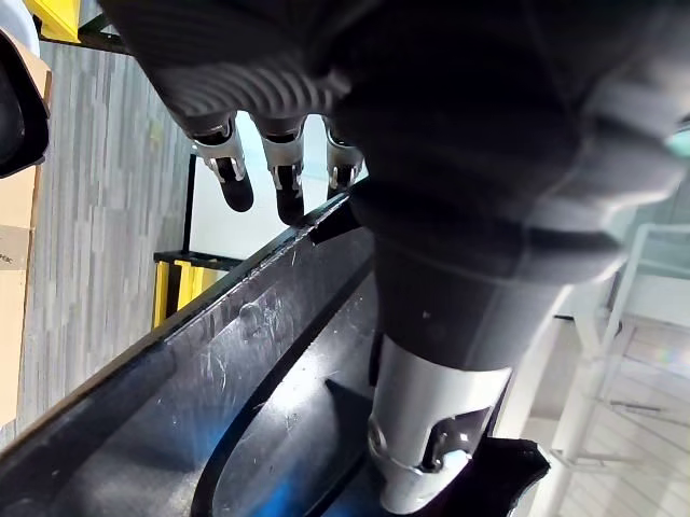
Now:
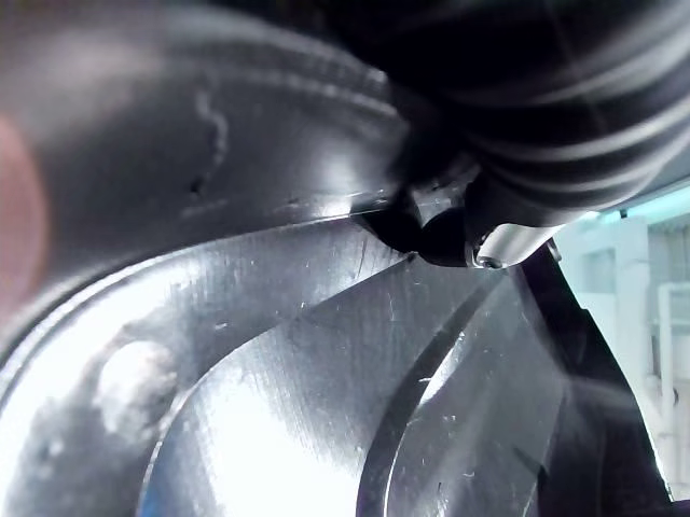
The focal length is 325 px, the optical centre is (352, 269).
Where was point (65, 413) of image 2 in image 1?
out of view
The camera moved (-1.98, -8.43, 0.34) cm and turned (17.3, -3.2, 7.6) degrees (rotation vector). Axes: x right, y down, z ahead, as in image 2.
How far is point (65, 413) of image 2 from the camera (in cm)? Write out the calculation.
Same point in image 1: out of view, so can't triangulate
Depth ~ 6.4 cm
